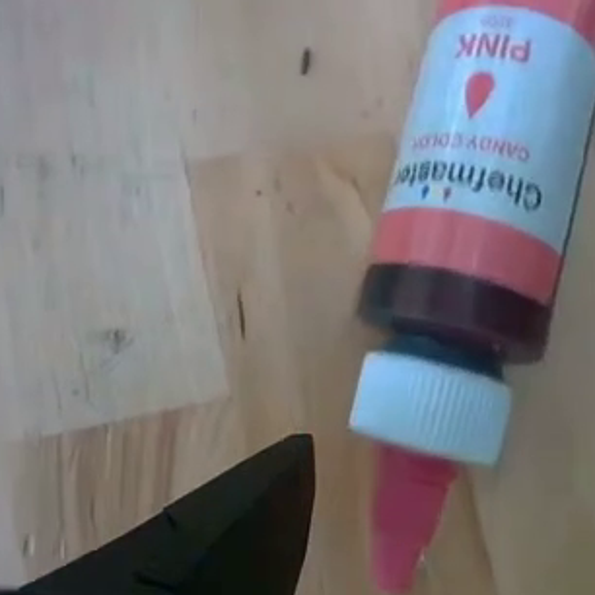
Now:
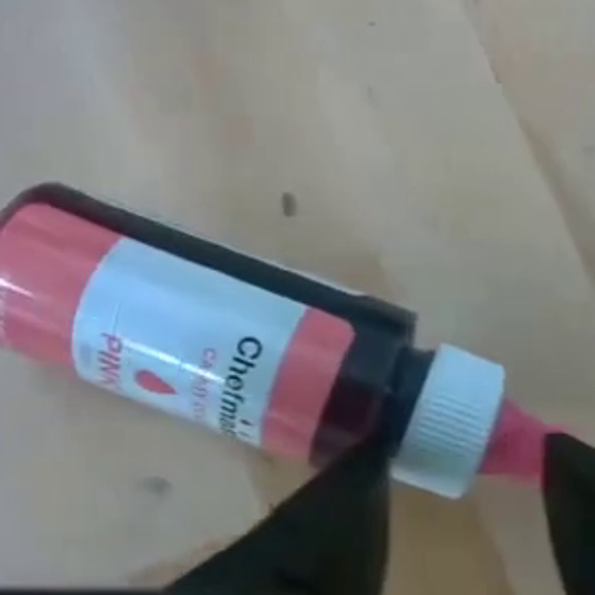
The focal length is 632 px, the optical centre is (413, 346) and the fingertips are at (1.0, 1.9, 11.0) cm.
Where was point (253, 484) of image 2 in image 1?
[222, 353]
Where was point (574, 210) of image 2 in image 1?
out of view
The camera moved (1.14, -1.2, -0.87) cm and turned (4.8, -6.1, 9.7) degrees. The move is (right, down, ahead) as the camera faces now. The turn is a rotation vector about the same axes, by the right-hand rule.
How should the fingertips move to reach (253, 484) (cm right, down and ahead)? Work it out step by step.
Same point in image 1: (222, 353)
Lens distortion: small
Corrected for the turn = (222, 353) rotated by (-4.8, 6.1, -9.7) degrees = (300, 431)
Parallax in y = 431 - 484 = -53 px
Pixels from centre = 431 - 346 = 85 px
Depth = (focal length × move down - pixels from centre × move ahead) / parallax = (632 × (-1.2) - 85 × (-0.87)) / (-53) = (-758.4 - (-73.95)) / (-53) = -684.45 / (-53) = 12.9 cm
Right of the camera = (x - centre x) × depth / focal length = (253 - 413) × 12.9 / 632 = -3.3 cm
Down from the camera = (y - centre y) × depth / focal length = (484 - 346) × 12.9 / 632 = 2.8 cm
Offset = (right, down, depth) - fingertips = (-3.3, 2.8, 12.9) - (1.0, 1.9, 11.0) = (-4.3, 0.9, 1.9) cm
Between the fingers? maybe
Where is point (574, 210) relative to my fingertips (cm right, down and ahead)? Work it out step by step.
Same point in image 1: out of view, so can't triangulate
Estimated depth ≈ 14.3 cm
Right of the camera = (x - centre x) × depth / focal length = (574 - 413) × 14.3 / 632 = 3.6 cm
Down from the camera = (y - centre y) × depth / focal length = (210 - 346) × 14.3 / 632 = -3.1 cm
Offset = (right, down, depth) - fingertips = (3.6, -3.1, 14.3) - (1.0, 1.9, 11.0) = (2.6, -5.0, 3.3) cm
Between the fingers? no
